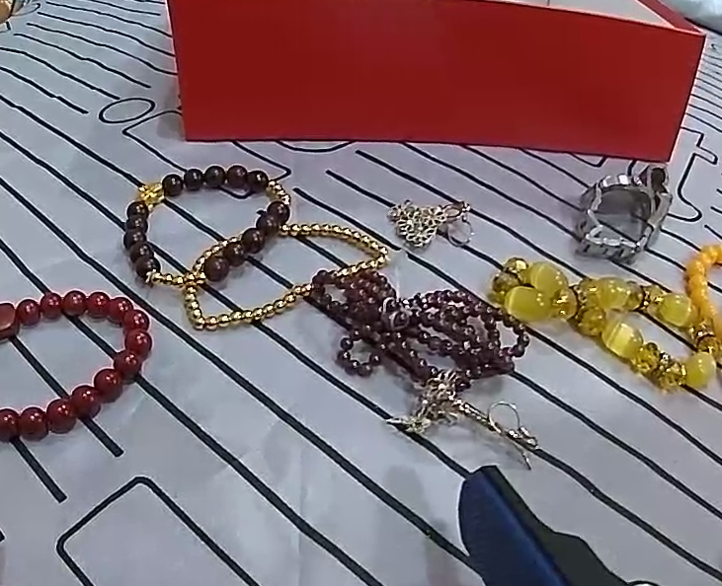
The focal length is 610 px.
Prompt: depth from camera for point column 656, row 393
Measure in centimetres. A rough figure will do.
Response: 17 cm.

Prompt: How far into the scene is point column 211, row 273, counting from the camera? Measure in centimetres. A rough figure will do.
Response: 18 cm.

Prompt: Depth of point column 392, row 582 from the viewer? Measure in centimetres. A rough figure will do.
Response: 12 cm.

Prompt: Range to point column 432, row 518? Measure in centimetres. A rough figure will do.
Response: 13 cm.

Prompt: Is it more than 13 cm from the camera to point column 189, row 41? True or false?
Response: True.

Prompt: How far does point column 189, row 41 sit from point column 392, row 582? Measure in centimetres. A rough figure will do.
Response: 19 cm.

